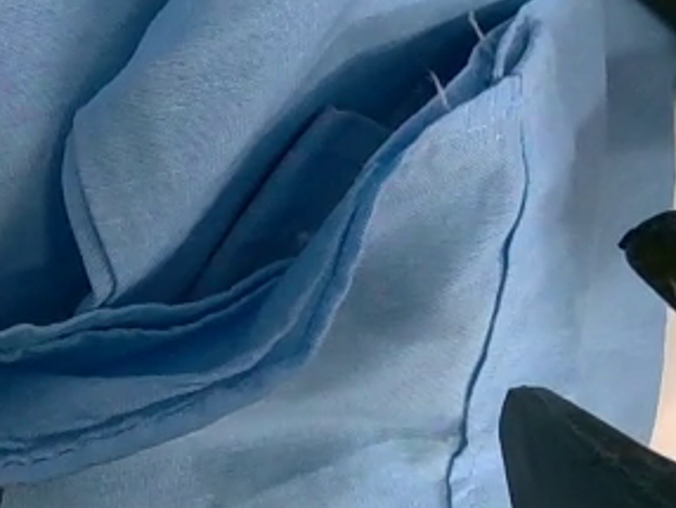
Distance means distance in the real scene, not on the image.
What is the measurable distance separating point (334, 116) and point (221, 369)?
0.051 meters

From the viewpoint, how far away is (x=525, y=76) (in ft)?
0.584

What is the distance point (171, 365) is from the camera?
0.134 metres

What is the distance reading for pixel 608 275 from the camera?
0.819ft

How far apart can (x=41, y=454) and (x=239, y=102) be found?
0.058 meters

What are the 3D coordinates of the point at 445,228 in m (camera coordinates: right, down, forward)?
(0.020, -0.005, 0.179)

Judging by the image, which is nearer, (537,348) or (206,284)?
(206,284)

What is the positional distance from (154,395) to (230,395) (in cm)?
1.3

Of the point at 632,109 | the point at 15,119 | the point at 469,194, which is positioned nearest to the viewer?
the point at 15,119

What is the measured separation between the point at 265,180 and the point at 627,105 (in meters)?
0.121

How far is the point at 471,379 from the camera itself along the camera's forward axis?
8.22 inches

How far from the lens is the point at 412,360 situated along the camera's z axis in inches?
7.65

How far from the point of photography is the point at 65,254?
0.454 ft

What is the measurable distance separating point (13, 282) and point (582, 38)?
13.5cm

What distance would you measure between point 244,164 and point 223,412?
1.63 inches

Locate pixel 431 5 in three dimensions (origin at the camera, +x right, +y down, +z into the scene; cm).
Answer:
(1.7, -4.6, 17.5)

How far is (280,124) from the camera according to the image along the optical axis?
0.512 ft

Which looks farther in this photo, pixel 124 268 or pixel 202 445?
pixel 202 445

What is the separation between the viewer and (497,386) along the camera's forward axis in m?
0.216

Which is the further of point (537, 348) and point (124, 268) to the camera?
point (537, 348)

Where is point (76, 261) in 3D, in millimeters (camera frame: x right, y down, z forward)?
(-40, 1, 141)

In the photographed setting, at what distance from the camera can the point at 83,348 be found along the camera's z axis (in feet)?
0.424

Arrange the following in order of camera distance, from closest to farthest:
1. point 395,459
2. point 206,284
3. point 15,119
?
1. point 15,119
2. point 206,284
3. point 395,459
